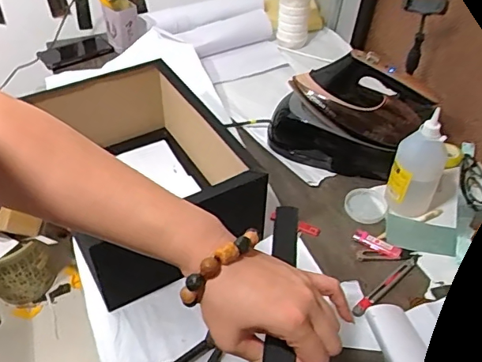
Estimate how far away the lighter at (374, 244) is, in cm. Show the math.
Opposite edges: (353, 234), (400, 257)
Actual span across the view ≈ 8.3 cm
Span in the image = √((400 − 353)² + (257 − 234)²) = 52 px
Focal length ≈ 490 px
Depth = focal length × actual span / span in the image = 490 × 8.3 / 52 = 78.2 cm
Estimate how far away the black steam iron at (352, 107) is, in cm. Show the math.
Opposite edges: (288, 81), (397, 147)
Actual span across the view ≈ 22.9 cm
Span in the image = √((397 − 288)² + (147 − 81)²) = 127 px
Depth = focal length × actual span / span in the image = 490 × 22.9 / 127 = 88.4 cm
